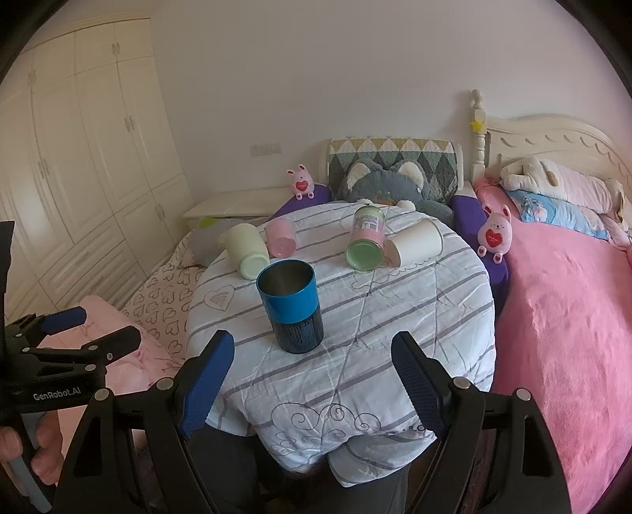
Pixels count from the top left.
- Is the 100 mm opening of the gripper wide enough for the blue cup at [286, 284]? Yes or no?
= Yes.
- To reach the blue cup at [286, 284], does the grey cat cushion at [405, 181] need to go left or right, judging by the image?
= left
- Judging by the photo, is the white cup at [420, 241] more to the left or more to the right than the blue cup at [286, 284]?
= right
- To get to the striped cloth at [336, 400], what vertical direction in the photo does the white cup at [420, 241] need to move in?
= down
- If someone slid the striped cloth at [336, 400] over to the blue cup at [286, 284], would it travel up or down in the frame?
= up
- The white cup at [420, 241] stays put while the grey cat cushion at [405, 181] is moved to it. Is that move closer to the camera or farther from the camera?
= closer
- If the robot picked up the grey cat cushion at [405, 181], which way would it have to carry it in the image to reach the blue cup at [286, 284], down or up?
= down
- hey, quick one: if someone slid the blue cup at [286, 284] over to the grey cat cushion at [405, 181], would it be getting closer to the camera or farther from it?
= farther
